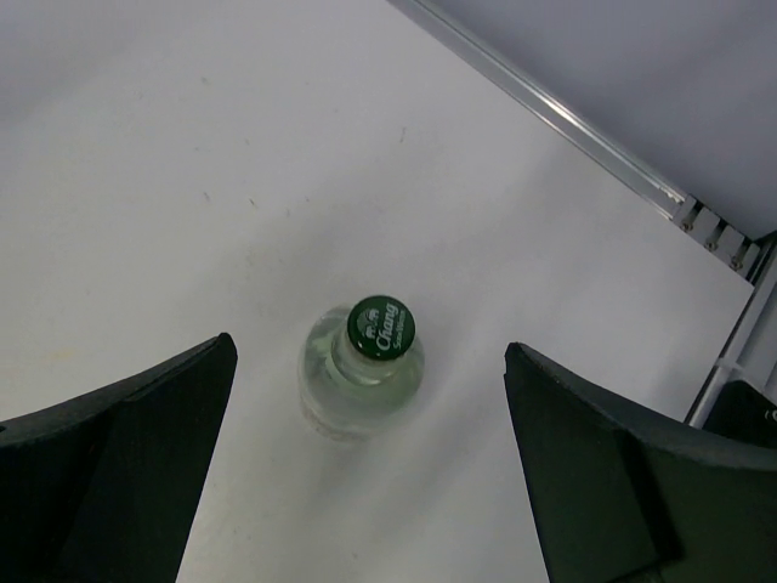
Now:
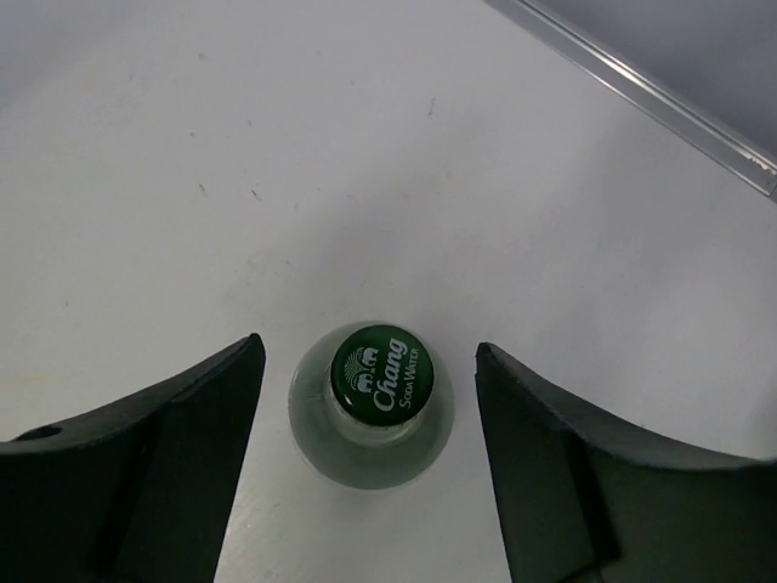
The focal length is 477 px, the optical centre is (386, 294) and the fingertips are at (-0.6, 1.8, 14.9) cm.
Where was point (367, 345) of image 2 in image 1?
[371, 307]
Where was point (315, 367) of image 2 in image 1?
[325, 333]
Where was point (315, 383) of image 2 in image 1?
[324, 343]
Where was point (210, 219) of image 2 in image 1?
[212, 222]
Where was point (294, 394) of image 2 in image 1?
[305, 355]
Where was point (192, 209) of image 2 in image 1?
[196, 214]
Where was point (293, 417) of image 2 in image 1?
[304, 372]
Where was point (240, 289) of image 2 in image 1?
[240, 283]
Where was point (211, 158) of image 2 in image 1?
[212, 170]
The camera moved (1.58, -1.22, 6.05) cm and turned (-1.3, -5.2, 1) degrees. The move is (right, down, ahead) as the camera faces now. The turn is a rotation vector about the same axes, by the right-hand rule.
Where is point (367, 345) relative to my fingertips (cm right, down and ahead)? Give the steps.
Match in image 1: (371, 307)
Lens distortion: small
Without the rotation = (371, 307) rotated by (1.3, 5.2, -1) degrees = (414, 296)
Shift in y = 296 − 345 = -49 px
Pixels from centre = 296 − 294 = 2 px
Depth = (focal length × move down − pixels from centre × move ahead) ÷ shift = (477 × (-1.22) − 2 × 6.05) ÷ (-49) = (-581.94 − 12.1) ÷ (-49) = -594.04 ÷ (-49) = 12.1 cm
Right of the camera = (x − centre x) × depth ÷ focal length = (367 − 386) × 12.1 ÷ 477 = -0.5 cm
Down from the camera = (y − centre y) × depth ÷ focal length = (345 − 294) × 12.1 ÷ 477 = 1.3 cm
Offset = (right, down, depth) − fingertips = (-0.5, 1.3, 12.1) − (-0.6, 1.8, 14.9) = (0.1, -0.5, -2.8) cm
Between the fingers? no
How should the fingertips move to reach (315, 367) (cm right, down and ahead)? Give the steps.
Match in image 1: (325, 333)
Lens distortion: small
Without the rotation = (325, 333) rotated by (1.3, 5.2, -1) degrees = (369, 323)
Shift in x = 369 − 315 = 54 px
Pixels from centre = 369 − 386 = -17 px
Depth = (focal length × move right − pixels from centre × move ahead) ÷ shift = (477 × 1.58 − (-17) × 6.05) ÷ 54 = (753.66 − (-102.85)) ÷ 54 = 856.51 ÷ 54 = 15.9 cm
Right of the camera = (x − centre x) × depth ÷ focal length = (315 − 386) × 15.9 ÷ 477 = -2.4 cm
Down from the camera = (y − centre y) × depth ÷ focal length = (367 − 294) × 15.9 ÷ 477 = 2.4 cm
Offset = (right, down, depth) − fingertips = (-2.4, 2.4, 15.9) − (-0.6, 1.8, 14.9) = (-1.8, 0.6, 1.0) cm
Between the fingers? maybe
